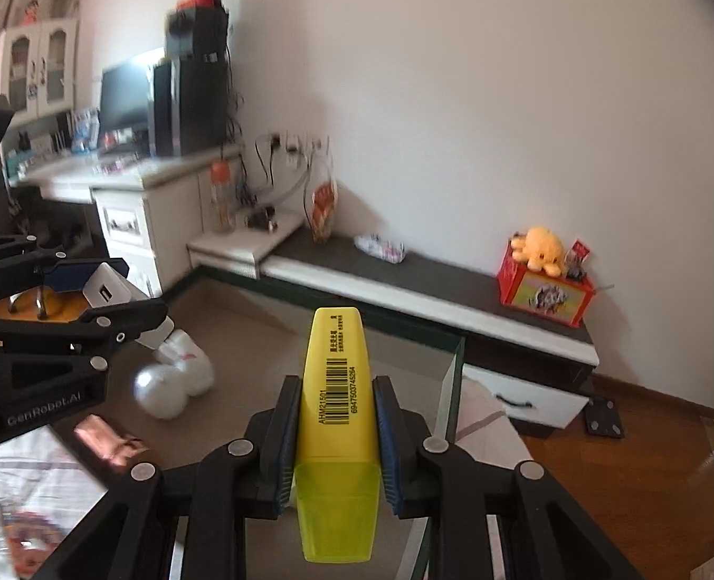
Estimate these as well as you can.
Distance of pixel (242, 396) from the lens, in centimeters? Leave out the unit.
25.8
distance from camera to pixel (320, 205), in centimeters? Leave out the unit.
113.9
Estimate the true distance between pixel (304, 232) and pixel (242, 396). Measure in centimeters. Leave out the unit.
107.2
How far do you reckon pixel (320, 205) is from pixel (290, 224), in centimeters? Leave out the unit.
16.6
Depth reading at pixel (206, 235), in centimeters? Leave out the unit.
111.0
